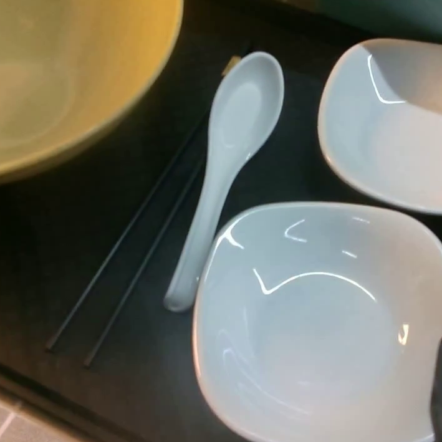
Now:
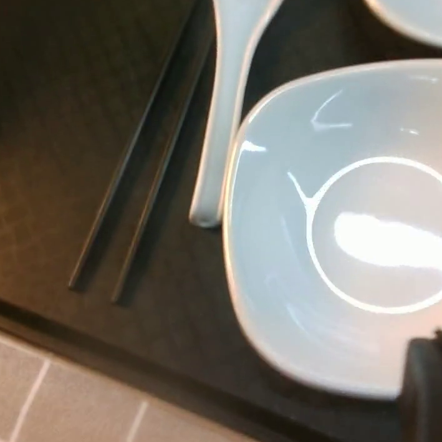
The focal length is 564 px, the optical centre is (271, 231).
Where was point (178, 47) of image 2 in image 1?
[173, 168]
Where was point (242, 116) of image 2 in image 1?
[219, 226]
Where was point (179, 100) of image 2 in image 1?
[168, 208]
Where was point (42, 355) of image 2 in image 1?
[9, 407]
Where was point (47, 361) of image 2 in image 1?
[12, 413]
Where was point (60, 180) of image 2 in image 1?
[54, 257]
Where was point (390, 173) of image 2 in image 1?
[331, 286]
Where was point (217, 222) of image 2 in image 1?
[187, 306]
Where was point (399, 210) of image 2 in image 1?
[336, 315]
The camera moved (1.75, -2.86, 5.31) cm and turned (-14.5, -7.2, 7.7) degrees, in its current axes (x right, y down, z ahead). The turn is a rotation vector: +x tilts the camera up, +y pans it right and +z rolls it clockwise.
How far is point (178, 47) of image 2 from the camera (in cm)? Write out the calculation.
In image 1: (173, 168)
Lens distortion: small
With the camera's turn undone = (173, 168) rotated by (14.5, 7.2, -7.7) degrees = (224, 28)
Parallax in x = 224 - 178 = 46 px
Pixels from centre = 224 - 271 = -47 px
Depth = (focal length * move right - pixels from centre * move ahead) / parallax = (564 * 1.75 - (-47) * 5.31) / 46 = (987 - (-249.57)) / 46 = 1236.57 / 46 = 26.9 cm
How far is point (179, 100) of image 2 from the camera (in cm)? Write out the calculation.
In image 1: (168, 208)
Lens distortion: small
With the camera's turn undone = (168, 208) rotated by (14.5, 7.2, -7.7) degrees = (225, 72)
Parallax in x = 225 - 179 = 46 px
Pixels from centre = 225 - 271 = -46 px
Depth = (focal length * move right - pixels from centre * move ahead) / parallax = (564 * 1.75 - (-46) * 5.31) / 46 = (987 - (-244.26)) / 46 = 1231.26 / 46 = 26.8 cm
